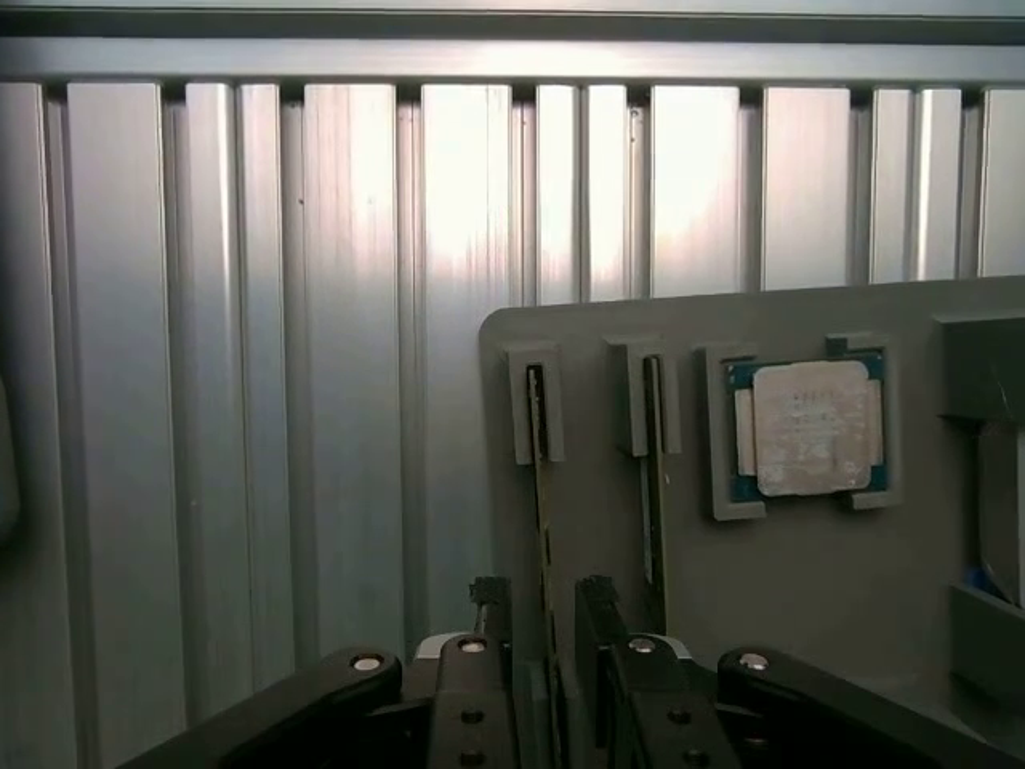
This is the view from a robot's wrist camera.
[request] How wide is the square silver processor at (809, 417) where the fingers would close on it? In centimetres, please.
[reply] 4.8
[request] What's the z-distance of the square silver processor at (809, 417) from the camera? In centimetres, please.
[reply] 20.4
